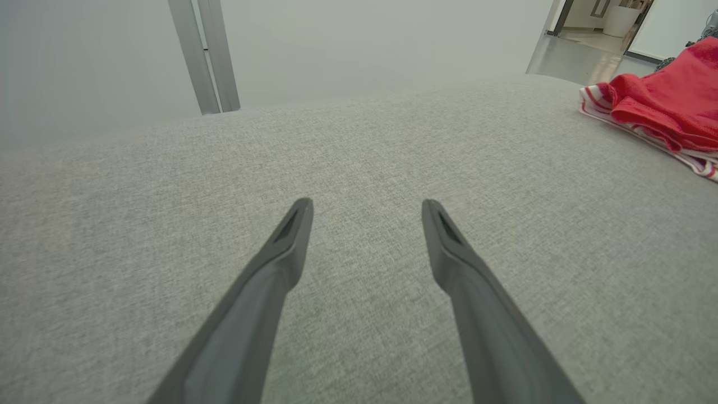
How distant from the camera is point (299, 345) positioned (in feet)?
0.33

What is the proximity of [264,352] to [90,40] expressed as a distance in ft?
1.93

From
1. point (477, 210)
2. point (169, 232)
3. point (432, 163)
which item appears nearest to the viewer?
point (169, 232)

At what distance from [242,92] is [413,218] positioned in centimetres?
53.5

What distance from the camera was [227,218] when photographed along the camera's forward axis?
148 mm

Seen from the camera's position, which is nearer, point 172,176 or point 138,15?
point 172,176

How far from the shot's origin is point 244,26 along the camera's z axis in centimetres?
49.7

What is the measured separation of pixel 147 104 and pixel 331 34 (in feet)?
1.26

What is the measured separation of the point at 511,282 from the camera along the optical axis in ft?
0.43

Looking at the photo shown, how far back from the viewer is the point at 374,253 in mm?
136

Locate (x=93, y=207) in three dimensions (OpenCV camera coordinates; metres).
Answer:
(-0.150, 0.008, 0.149)

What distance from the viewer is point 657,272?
14.3 centimetres

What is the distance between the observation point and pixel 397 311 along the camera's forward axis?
4.50 inches

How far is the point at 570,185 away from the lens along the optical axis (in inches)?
7.70

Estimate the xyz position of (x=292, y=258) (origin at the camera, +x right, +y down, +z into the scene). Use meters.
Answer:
(-0.019, 0.019, 0.080)

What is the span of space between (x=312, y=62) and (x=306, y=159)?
0.48 metres

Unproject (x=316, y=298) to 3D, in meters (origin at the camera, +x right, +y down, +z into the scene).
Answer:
(-0.018, 0.045, 0.116)

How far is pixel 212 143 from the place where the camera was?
21.2 centimetres

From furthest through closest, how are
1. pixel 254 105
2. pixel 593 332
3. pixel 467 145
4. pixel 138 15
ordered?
pixel 254 105 > pixel 138 15 > pixel 467 145 > pixel 593 332

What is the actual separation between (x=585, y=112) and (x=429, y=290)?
1.102ft

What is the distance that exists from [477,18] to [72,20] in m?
0.86

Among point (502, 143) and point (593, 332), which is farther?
point (502, 143)

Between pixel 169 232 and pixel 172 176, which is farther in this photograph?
pixel 172 176
